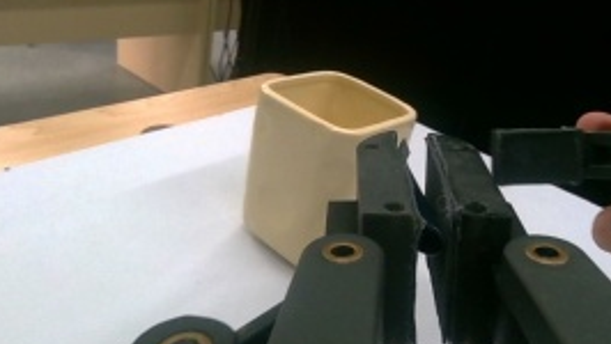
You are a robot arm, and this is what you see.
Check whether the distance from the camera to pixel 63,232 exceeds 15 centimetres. yep
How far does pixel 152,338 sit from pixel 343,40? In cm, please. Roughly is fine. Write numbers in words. one hundred thirty-five centimetres
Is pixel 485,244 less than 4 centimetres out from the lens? nope
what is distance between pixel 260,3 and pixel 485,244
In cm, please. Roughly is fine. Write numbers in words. one hundred fifty-three centimetres
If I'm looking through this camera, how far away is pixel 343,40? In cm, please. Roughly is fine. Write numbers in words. one hundred thirty-five centimetres
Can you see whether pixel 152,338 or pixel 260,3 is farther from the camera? pixel 260,3
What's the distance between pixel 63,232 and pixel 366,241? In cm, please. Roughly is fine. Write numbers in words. thirty-one centimetres
